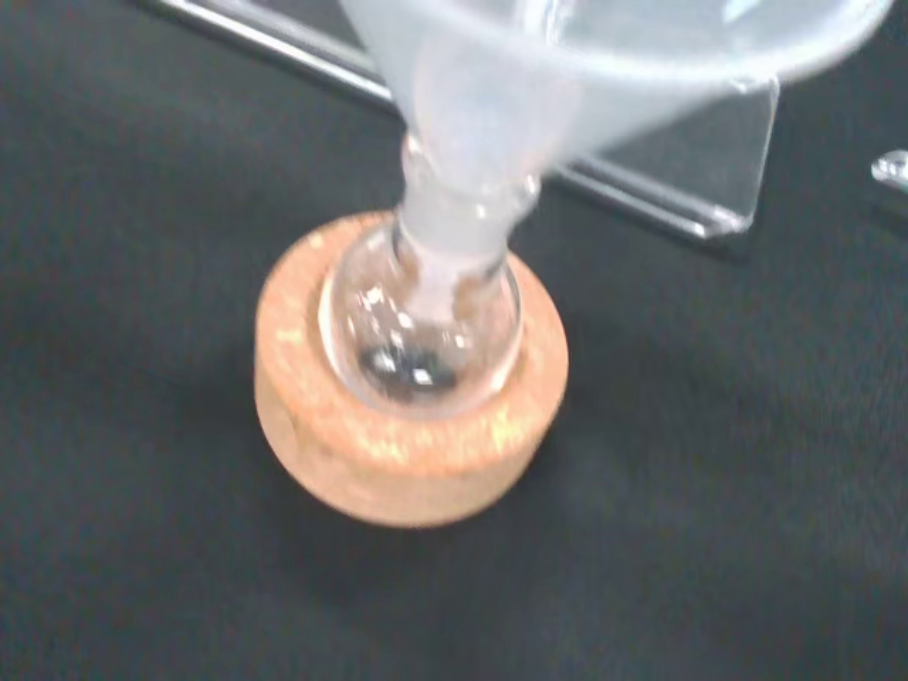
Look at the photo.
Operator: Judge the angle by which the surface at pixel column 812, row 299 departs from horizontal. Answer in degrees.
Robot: 0 deg
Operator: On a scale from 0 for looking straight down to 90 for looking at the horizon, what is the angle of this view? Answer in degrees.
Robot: 37 deg
